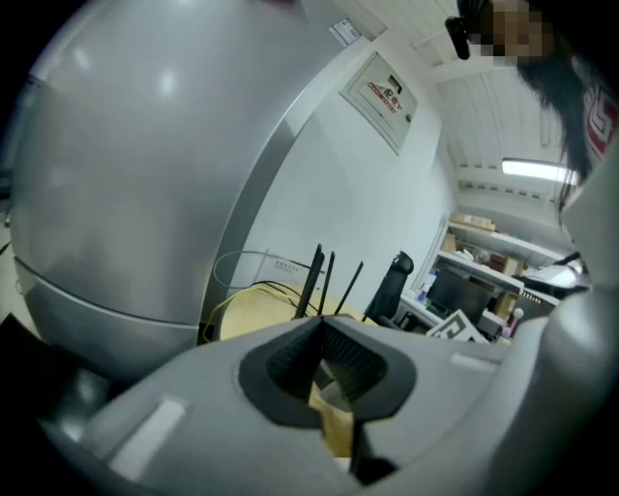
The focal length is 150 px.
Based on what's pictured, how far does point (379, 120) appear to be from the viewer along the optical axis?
0.57 meters

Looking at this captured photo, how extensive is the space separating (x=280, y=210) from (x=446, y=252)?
2.09 meters

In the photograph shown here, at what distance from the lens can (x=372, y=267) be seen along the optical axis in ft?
2.80

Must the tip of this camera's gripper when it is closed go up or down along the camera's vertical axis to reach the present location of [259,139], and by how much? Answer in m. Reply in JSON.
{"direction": "up", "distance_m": 0.220}

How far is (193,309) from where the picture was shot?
220 mm

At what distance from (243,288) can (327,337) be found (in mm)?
573

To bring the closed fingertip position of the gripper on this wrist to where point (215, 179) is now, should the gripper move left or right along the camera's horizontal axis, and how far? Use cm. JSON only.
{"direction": "left", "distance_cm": 15.2}

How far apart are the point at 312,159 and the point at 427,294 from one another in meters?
1.75

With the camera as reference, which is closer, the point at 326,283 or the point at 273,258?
the point at 326,283

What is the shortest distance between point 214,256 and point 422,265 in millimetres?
2162

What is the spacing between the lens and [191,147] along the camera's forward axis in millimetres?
143

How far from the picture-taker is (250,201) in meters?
0.65

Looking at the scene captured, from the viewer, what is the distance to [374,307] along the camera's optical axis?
3.321 feet

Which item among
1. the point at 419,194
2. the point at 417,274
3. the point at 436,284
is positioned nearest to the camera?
the point at 419,194

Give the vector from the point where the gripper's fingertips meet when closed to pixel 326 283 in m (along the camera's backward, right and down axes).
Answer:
(-0.258, 0.025, 0.045)

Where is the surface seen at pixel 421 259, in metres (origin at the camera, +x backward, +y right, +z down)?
(-1.583, 1.348, 0.173)

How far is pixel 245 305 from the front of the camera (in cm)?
33.2

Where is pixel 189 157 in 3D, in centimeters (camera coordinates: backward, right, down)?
(-14.7, -17.2, -12.2)

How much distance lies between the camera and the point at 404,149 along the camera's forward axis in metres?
0.70

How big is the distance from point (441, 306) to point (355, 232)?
1.48 m

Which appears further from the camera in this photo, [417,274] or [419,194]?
[417,274]

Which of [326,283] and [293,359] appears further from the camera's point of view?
[326,283]

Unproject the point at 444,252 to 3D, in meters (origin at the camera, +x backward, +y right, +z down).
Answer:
(-1.519, 1.699, 0.091)

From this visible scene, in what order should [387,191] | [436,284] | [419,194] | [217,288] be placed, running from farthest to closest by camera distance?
[436,284] > [419,194] > [387,191] > [217,288]

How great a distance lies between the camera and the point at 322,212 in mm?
618

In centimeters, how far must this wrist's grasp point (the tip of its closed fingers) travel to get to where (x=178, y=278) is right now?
24.7

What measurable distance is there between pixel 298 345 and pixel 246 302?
1.073 ft
